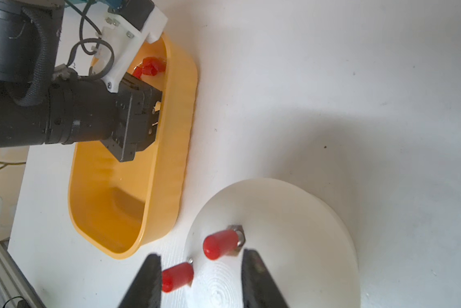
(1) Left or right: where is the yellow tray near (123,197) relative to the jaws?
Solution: left
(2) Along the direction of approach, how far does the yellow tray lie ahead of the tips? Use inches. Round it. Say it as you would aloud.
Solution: ten inches
